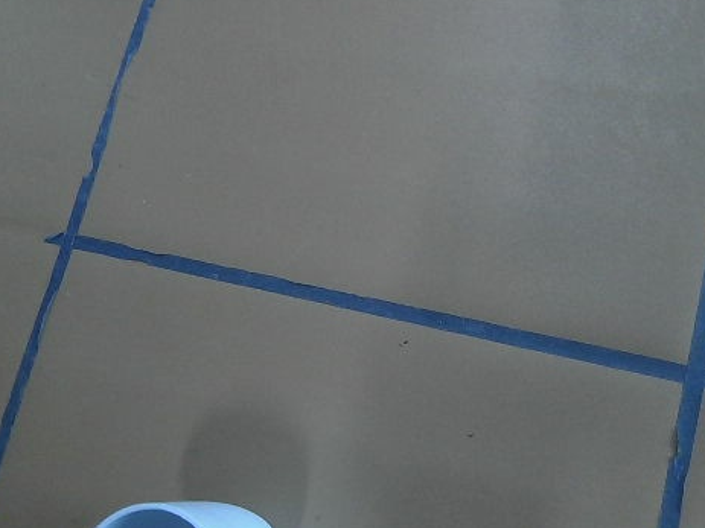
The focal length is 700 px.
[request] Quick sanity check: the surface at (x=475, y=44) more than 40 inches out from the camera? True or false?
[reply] false
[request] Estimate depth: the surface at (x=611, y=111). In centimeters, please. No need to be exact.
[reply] Roughly 41 centimeters.
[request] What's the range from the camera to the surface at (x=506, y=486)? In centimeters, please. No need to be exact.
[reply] 38 centimeters from the camera.
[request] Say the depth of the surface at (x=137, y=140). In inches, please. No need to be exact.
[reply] Roughly 19 inches from the viewpoint.
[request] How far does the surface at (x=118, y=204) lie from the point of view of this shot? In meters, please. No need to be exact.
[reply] 0.48 meters.
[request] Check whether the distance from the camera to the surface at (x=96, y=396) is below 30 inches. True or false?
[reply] true
